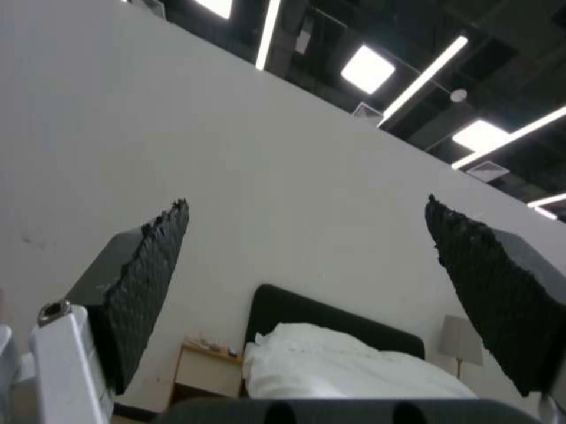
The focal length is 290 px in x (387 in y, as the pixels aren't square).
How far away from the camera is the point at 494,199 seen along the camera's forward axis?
114.14 inches

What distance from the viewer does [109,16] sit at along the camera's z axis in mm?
2132

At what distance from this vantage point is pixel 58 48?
201.2 cm

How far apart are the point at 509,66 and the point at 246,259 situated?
4.114m

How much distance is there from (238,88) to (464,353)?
2.413 metres

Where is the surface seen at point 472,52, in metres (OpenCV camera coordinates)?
(2.554, -1.608, 3.870)

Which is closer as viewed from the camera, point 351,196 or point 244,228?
point 244,228

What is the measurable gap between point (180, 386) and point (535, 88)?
201.94 inches

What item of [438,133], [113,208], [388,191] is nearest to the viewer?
[113,208]

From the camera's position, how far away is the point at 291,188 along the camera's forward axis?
232.7 cm

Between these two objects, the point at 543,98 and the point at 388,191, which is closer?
the point at 388,191

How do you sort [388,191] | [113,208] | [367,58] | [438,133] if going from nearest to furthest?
[113,208] → [388,191] → [367,58] → [438,133]

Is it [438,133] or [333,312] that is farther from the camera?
[438,133]

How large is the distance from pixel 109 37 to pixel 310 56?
316.4cm

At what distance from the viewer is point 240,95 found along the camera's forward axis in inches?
91.03

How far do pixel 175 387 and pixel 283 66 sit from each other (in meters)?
3.930

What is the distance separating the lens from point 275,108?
237.7 cm

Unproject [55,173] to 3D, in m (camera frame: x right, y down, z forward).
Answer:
(-1.529, -0.187, 1.906)

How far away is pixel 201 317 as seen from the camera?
2.018m

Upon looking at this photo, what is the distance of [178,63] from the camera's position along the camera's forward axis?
222.0cm

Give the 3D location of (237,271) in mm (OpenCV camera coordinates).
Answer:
(-340, 338, 2126)

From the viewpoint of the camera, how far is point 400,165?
8.707ft

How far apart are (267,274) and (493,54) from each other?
3.853 m
